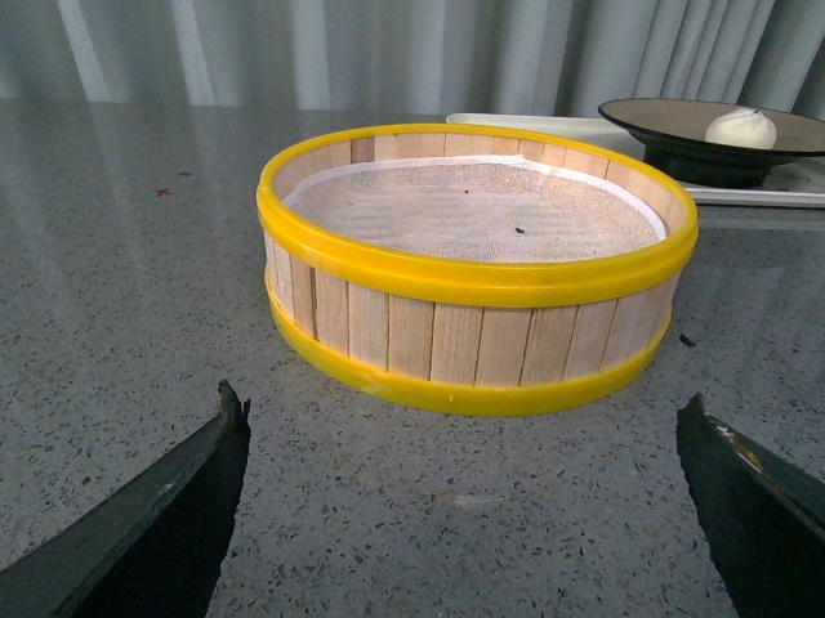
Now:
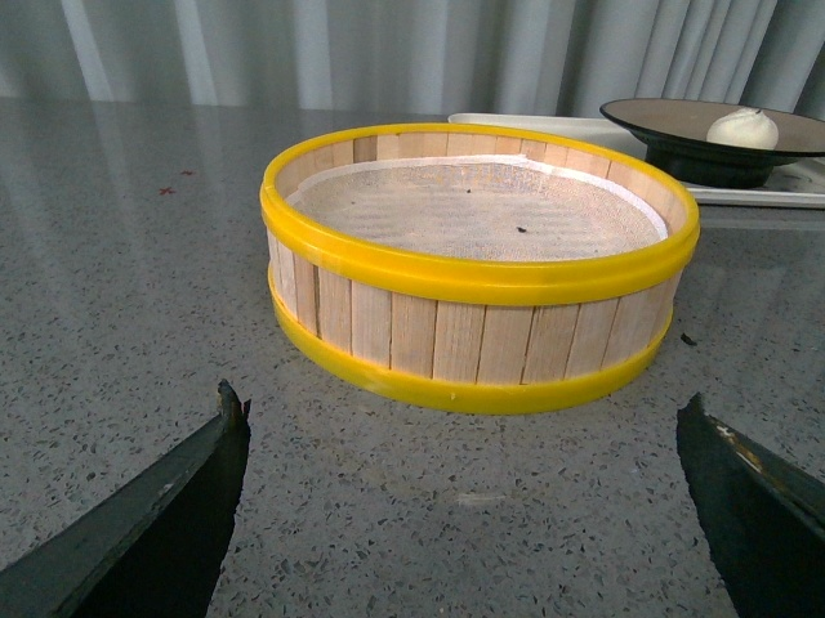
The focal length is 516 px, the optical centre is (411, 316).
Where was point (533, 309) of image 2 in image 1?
[531, 311]
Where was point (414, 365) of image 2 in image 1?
[411, 367]
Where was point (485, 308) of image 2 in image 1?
[483, 310]
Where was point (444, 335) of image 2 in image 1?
[441, 337]
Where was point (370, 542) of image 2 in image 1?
[368, 546]
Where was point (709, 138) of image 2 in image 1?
[707, 138]
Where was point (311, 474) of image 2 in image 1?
[308, 477]
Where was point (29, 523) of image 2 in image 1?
[22, 528]
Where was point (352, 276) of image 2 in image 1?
[349, 277]
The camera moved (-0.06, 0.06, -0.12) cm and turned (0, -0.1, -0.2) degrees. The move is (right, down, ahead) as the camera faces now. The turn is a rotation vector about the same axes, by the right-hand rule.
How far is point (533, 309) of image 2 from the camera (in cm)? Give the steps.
Same point in image 1: (531, 311)
Lens distortion: small
Corrected for the turn = (531, 311) rotated by (0, 0.1, 0.2) degrees = (532, 311)
Disparity in y = 311 - 309 = 2 px, too small to triangulate
Depth by eye ≈ 18.5 cm
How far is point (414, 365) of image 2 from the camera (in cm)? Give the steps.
Same point in image 1: (411, 367)
Lens distortion: small
Corrected for the turn = (411, 367) rotated by (0, 0.1, 0.2) degrees = (412, 367)
Disparity in x = 412 - 414 = -2 px, too small to triangulate
Depth by eye ≈ 20.3 cm
